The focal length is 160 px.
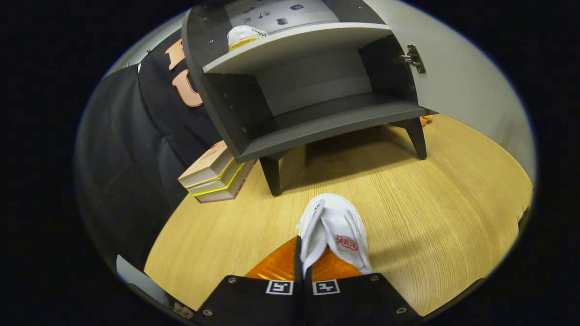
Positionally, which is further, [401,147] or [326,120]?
[401,147]

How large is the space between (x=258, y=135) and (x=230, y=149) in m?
0.091

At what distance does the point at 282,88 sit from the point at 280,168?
272mm

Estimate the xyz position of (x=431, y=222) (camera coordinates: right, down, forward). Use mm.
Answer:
(184, 86, 131)

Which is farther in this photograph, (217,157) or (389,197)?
(217,157)

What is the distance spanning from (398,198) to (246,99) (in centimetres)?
37.2

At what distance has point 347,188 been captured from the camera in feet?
0.868

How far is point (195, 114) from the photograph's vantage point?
669 mm

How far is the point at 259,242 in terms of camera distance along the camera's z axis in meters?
0.221

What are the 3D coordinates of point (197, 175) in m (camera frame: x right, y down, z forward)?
(-0.231, 0.032, 0.348)

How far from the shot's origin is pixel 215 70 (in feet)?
0.689

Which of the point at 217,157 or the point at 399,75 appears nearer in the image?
the point at 399,75

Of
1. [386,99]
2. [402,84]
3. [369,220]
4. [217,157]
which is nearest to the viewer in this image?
[369,220]

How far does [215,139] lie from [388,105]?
2.460 ft

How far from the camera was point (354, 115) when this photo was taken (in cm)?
24.0

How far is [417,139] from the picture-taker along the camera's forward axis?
232 mm

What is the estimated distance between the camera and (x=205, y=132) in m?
0.721

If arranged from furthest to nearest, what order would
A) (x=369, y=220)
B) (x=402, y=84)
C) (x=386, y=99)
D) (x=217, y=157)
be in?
1. (x=217, y=157)
2. (x=386, y=99)
3. (x=402, y=84)
4. (x=369, y=220)

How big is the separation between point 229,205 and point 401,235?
357 mm

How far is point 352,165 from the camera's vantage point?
0.321 metres

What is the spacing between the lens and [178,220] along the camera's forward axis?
0.377m

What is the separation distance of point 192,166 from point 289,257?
41.7cm

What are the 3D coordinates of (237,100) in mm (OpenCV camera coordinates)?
(-108, -146, 289)
